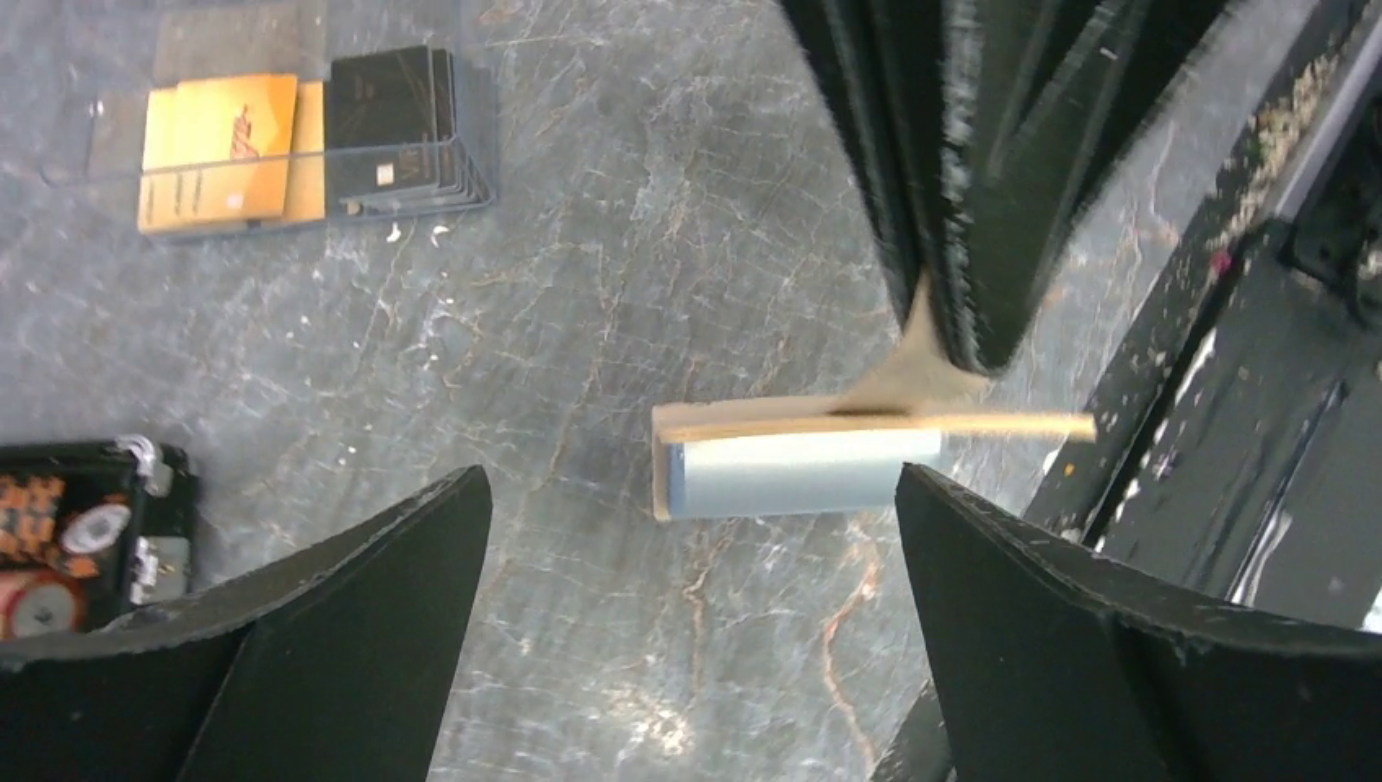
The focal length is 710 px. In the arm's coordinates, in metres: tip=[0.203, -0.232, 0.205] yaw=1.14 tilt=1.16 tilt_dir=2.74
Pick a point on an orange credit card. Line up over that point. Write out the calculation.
Orange credit card: at (220, 132)
Spot straight below the gripper: (729, 546)
Offset right in the image ~ -0.273 m
Offset up in the image ~ 0.222 m
Image right, in the arm's axes = (cos(yaw), sin(yaw)) = (cos(1.14), sin(1.14)) = (0.418, 0.909)
Image up, in the arm's axes = (-sin(yaw), cos(yaw)) = (-0.909, 0.418)
Move = offset right * image right + offset up * image up = -0.273 * (0.418, 0.909) + 0.222 * (-0.909, 0.418) = (-0.316, -0.155) m
Goal = tip + move = (0.203, -0.232) + (-0.316, -0.155) = (-0.113, -0.387) m
Length of the move = sqrt((-0.316)**2 + (-0.155)**2) = 0.352 m
Already lined up (within 0.02 m)? 0.352 >= 0.02, so no
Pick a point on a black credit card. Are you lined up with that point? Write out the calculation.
Black credit card: at (400, 111)
Spot straight below the gripper: (729, 546)
Offset right in the image ~ -0.170 m
Offset up in the image ~ 0.226 m
Image right, in the arm's axes = (cos(yaw), sin(yaw)) = (cos(1.14), sin(1.14)) = (0.418, 0.909)
Image up, in the arm's axes = (-sin(yaw), cos(yaw)) = (-0.909, 0.418)
Move = offset right * image right + offset up * image up = -0.170 * (0.418, 0.909) + 0.226 * (-0.909, 0.418) = (-0.276, -0.060) m
Goal = tip + move = (0.203, -0.232) + (-0.276, -0.060) = (-0.073, -0.292) m
Length of the move = sqrt((-0.276)**2 + (-0.060)**2) = 0.282 m
Lined up (within 0.02 m)? 0.282 >= 0.02, so no
